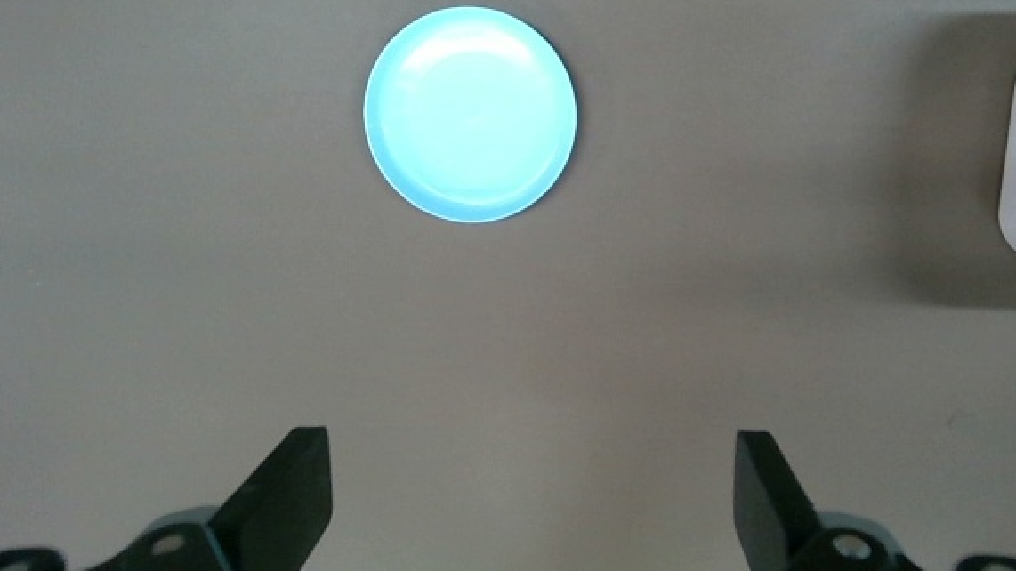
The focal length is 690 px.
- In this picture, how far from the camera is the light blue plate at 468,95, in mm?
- Roughly 602 mm from the viewpoint.
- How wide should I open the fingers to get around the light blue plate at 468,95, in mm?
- That'd be about 185 mm.
